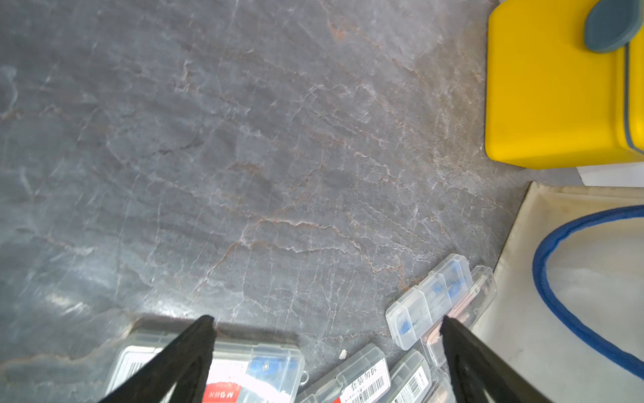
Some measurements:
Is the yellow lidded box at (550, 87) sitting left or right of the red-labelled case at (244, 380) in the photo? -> right
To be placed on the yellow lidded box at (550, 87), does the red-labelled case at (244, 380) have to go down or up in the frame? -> up
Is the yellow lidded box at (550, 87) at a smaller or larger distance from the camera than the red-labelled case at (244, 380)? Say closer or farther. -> farther
